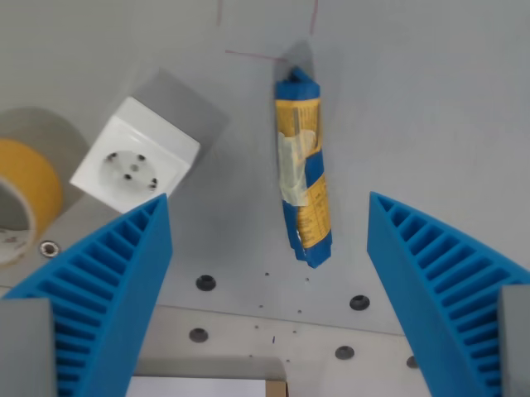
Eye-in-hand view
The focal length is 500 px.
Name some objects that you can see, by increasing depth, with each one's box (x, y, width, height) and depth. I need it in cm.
white power socket: [70, 97, 130, 116], 35.6 cm
yellow tape roll: [0, 139, 62, 128], 36.5 cm
blue and yellow package: [276, 68, 56, 200], 36.6 cm
metal nut: [39, 241, 21, 17], 43.4 cm

